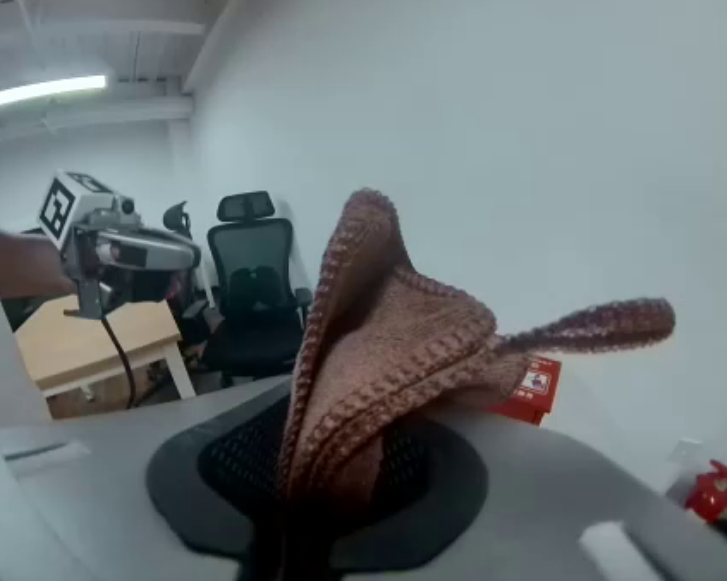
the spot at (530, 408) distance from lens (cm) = 55.4
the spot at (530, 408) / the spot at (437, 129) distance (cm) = 78.7
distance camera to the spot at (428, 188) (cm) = 78.4
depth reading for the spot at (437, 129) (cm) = 69.1
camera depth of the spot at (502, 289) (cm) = 70.8
